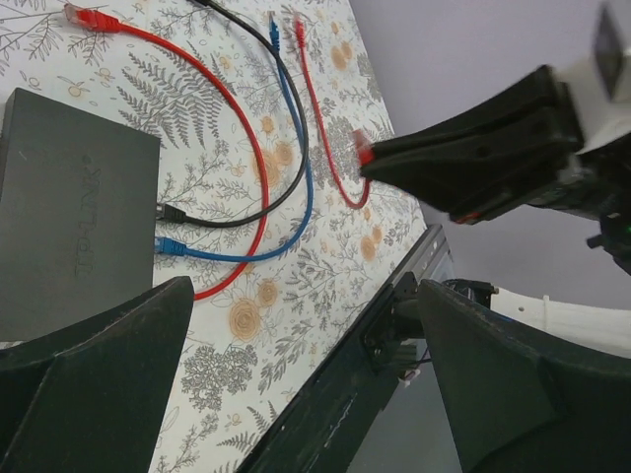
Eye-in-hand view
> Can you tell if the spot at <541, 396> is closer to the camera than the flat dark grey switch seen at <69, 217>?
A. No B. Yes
B. Yes
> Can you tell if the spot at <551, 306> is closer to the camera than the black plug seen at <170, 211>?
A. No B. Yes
A. No
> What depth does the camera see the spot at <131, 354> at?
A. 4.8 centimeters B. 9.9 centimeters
B. 9.9 centimeters
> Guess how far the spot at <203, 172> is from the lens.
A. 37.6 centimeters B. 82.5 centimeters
A. 37.6 centimeters
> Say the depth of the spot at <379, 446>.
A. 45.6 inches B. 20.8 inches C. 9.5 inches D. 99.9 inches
B. 20.8 inches
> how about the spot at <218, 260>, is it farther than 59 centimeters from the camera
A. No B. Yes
A. No
